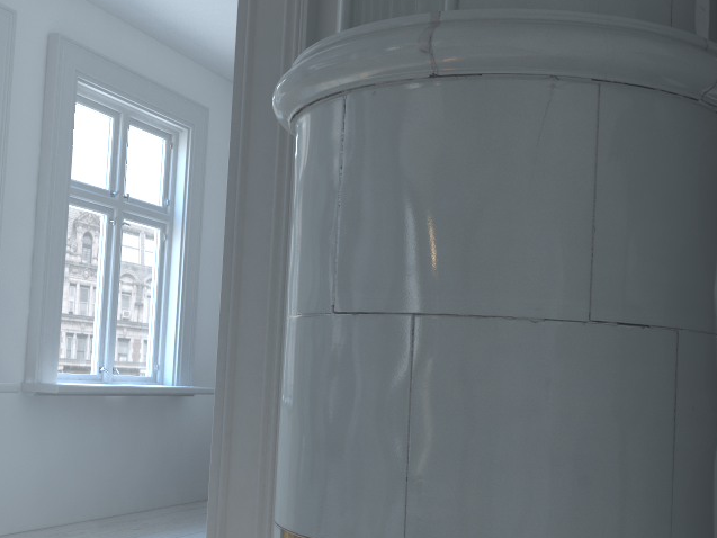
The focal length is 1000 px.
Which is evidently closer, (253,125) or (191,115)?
(253,125)

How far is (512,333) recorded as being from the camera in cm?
127

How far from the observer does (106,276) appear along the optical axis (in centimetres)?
573

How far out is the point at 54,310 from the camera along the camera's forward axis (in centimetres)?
515

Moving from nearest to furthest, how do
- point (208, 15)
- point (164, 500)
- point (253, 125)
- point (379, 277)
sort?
point (379, 277) → point (253, 125) → point (208, 15) → point (164, 500)

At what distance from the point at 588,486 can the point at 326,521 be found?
0.36 meters

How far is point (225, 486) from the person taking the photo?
2.04 meters

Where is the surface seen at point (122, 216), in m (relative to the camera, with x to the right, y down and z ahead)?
(-1.36, -0.30, 5.82)

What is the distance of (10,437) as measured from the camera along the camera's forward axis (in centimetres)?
495

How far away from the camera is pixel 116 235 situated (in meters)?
5.77

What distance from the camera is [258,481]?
2014mm

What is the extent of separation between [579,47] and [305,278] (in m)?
0.50

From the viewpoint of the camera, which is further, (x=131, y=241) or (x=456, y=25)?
(x=131, y=241)

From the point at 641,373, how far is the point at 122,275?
4936 millimetres

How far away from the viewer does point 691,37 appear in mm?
1345

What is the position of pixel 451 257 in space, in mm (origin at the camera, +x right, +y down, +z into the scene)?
(121, -15, 1294)

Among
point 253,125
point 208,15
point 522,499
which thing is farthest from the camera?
point 208,15

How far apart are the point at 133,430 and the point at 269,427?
4045 mm

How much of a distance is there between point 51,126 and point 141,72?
95 cm

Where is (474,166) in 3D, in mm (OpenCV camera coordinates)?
(151, -133, 1300)

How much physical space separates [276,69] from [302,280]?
30.5 inches

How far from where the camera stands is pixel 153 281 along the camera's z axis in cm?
618

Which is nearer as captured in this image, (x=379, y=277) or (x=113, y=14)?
(x=379, y=277)
